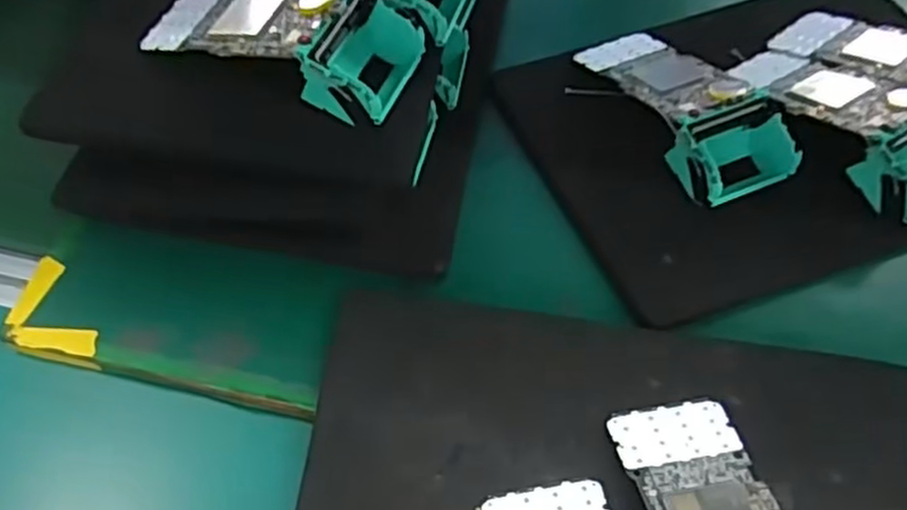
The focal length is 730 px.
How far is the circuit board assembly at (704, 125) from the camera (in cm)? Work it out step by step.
Endpoints: (634, 32), (766, 188)
Real span ≈ 14.7 cm
Span in pixels = √((766 − 634)² + (188 − 32)²) = 204 px
Distance = focal length × real span ÷ span in pixels = 730 × 14.7 ÷ 204 = 52.6 cm
